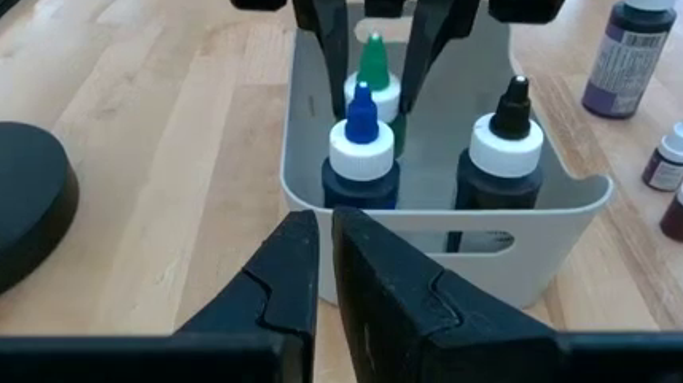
If the arm drove the camera straight at either of the blue-tipped food coloring bottle at pixel (362, 151) or the purple bottle at pixel (632, 37) at the same speed, which would leave less time to stop before impact?
the blue-tipped food coloring bottle
A person stands across from the camera looking straight at it. To that person, is the blue-tipped food coloring bottle at pixel (362, 151) on the left or right side of the purple bottle at pixel (632, 37)?
right
Sweeping your gaze from the left side of the picture, which of the blue-tipped food coloring bottle at pixel (362, 151) or the purple bottle at pixel (632, 37) would you notice earlier?
the blue-tipped food coloring bottle
If an editor dragged the two together until they overlapped, respecting occlusion by depth, which of the blue-tipped food coloring bottle at pixel (362, 151) or the purple bottle at pixel (632, 37) would stay fully visible?
the blue-tipped food coloring bottle
